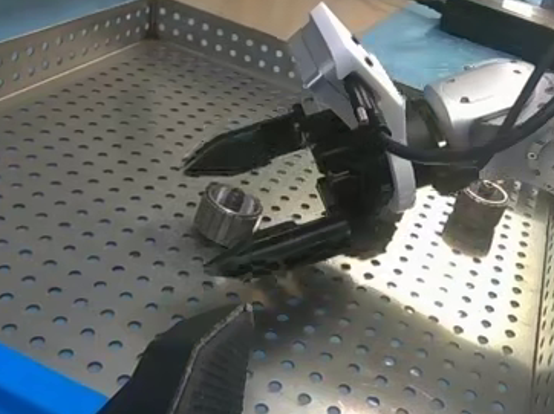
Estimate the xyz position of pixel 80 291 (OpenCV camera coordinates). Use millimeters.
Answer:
(-96, 42, 307)

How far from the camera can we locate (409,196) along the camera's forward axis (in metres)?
0.308

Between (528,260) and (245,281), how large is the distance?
0.193 meters

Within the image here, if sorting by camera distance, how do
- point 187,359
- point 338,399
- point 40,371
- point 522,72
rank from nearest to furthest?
1. point 187,359
2. point 40,371
3. point 338,399
4. point 522,72

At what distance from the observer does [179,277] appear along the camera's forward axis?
0.327 m

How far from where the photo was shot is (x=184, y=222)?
36.9cm

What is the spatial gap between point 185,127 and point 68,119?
0.081m

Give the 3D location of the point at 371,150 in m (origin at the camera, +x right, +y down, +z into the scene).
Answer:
(0.048, -0.028, 0.305)

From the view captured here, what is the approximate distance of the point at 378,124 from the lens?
0.972ft

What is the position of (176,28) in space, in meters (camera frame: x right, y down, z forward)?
(-0.092, -0.168, 0.600)

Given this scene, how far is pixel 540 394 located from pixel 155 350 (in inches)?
9.69

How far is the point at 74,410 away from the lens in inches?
7.09

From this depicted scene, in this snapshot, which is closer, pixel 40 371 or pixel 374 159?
pixel 40 371

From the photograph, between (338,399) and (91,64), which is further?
(91,64)

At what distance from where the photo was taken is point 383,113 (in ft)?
0.993

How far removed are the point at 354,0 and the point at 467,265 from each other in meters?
0.561

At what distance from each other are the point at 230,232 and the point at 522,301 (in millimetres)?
181

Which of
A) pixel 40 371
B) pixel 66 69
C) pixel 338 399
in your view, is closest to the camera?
pixel 40 371

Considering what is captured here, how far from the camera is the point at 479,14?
0.796 metres

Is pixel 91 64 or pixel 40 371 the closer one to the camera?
pixel 40 371

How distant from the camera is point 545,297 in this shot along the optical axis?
1.121 ft

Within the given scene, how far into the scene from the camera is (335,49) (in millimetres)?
292

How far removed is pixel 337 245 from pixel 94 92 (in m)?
0.268
